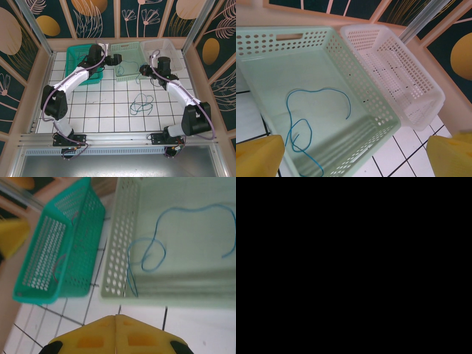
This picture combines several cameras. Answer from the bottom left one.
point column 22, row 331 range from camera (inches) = 22.8
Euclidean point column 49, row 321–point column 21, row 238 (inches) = 13.6
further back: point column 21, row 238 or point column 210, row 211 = point column 210, row 211
